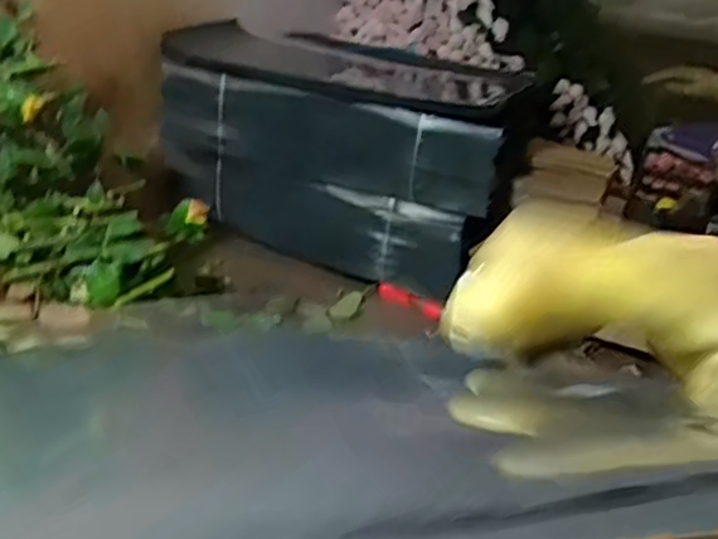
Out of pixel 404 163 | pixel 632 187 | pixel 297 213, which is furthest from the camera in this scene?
pixel 632 187

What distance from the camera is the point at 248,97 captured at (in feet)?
3.808

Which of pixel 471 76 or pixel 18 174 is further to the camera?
pixel 471 76

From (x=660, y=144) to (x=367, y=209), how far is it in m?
0.748

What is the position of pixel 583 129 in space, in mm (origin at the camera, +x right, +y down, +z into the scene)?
(515, -322, 1667)

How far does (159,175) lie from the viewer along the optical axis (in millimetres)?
1306

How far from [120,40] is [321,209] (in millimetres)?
423

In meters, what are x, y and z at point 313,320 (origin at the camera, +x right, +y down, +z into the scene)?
(-0.070, 0.077, 1.104)

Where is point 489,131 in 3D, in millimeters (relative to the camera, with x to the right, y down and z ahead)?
(184, -194, 1025)

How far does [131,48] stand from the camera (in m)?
1.191

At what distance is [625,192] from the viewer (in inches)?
60.97

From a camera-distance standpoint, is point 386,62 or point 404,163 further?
point 386,62

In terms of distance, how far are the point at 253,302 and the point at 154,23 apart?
1.608 feet

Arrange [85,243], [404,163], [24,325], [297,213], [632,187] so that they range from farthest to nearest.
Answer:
[632,187], [297,213], [404,163], [85,243], [24,325]

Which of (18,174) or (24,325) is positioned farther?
(18,174)

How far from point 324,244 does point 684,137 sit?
784 mm

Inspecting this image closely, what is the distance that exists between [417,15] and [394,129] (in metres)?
0.664

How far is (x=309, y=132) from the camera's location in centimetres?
114.0

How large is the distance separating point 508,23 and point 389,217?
678 millimetres

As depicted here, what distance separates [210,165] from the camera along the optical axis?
49.43 inches

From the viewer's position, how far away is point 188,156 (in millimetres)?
1262

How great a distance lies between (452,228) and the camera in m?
1.092

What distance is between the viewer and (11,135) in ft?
2.887
